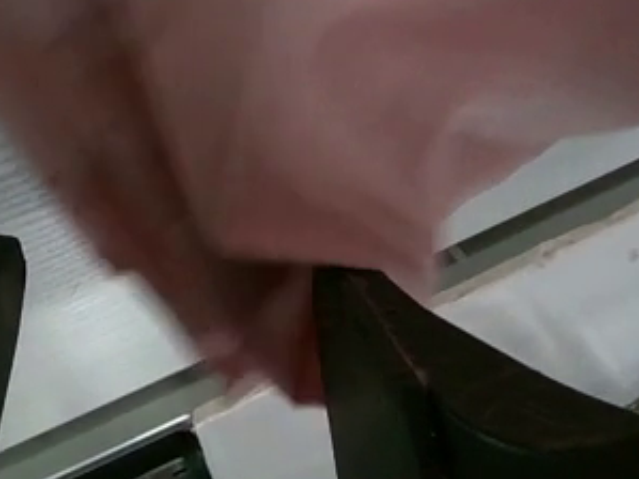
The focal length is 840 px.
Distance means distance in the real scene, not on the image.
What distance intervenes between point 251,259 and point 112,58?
4.5 centimetres

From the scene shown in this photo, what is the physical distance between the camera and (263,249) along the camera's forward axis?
15.0 cm

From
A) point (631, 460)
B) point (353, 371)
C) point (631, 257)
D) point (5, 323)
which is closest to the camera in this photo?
point (631, 460)

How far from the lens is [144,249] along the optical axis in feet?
0.542

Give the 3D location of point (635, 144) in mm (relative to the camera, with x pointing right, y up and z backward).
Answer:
(100, 31, -283)

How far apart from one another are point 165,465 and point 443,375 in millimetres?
239

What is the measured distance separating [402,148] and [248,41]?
50mm

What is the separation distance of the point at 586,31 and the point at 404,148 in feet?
0.153

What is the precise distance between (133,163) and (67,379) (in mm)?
101

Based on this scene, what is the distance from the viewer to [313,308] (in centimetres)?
15.4

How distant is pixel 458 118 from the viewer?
0.180m

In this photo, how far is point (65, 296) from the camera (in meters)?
0.188

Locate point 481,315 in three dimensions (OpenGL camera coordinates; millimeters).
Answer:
(61, -28, -340)

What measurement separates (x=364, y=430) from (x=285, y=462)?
30.3 cm

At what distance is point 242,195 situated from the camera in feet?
0.484

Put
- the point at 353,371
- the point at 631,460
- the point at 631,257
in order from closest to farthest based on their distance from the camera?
the point at 631,460 → the point at 353,371 → the point at 631,257

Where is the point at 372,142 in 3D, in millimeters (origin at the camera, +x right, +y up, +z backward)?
(10, 19, -165)

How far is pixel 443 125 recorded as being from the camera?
17.8 cm

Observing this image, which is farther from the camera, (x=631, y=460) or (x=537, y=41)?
(x=537, y=41)

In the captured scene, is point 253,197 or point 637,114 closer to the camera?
point 253,197

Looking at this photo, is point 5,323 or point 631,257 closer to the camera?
point 5,323

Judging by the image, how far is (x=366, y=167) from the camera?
163mm

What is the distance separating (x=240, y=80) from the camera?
13.7cm
